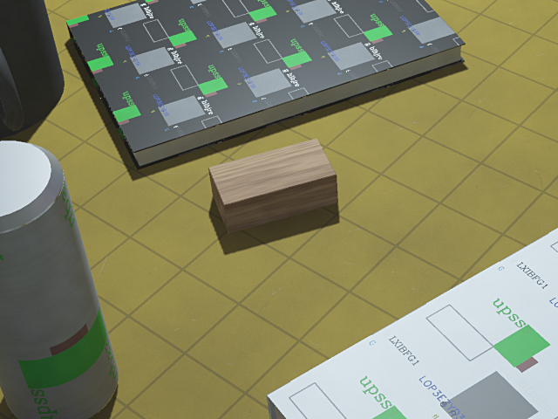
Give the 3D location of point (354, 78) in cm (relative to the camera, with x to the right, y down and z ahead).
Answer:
(4.4, -7.6, 67.5)

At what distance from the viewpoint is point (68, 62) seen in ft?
2.400

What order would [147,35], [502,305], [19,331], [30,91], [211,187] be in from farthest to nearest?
[147,35], [30,91], [211,187], [502,305], [19,331]

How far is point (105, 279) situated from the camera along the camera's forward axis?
59.5cm

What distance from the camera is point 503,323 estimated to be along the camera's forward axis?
0.520m

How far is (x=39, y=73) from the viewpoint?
67.7 cm

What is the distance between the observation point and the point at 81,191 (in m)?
0.644

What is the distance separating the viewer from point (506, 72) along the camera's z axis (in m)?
0.691

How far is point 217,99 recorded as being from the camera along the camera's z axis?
0.671m

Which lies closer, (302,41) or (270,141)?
(270,141)

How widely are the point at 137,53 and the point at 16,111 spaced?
0.106m

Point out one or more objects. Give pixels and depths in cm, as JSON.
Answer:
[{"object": "block", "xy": [273, 185], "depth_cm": 60.5}]

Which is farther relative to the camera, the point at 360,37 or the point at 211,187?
the point at 360,37

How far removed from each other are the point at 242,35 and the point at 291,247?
173mm

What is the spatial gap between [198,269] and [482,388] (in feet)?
0.553

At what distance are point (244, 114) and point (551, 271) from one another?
0.676 ft

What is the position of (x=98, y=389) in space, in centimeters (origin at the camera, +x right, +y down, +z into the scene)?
(-8.1, 8.1, 52.2)

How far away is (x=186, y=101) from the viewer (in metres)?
0.672
